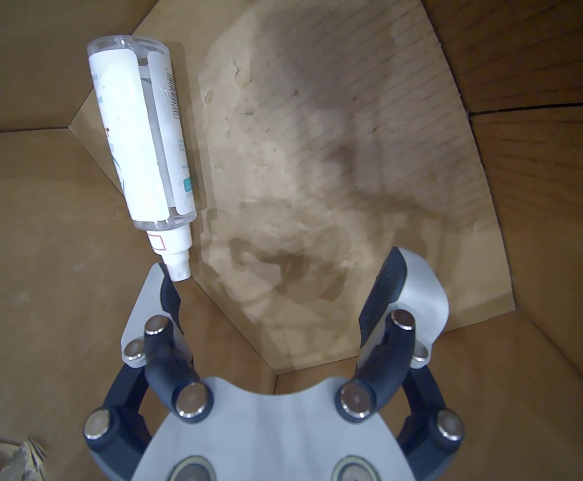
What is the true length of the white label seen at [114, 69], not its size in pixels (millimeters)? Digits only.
88
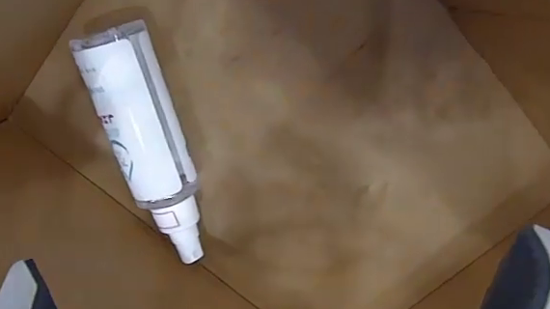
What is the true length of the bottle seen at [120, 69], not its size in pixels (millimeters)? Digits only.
141
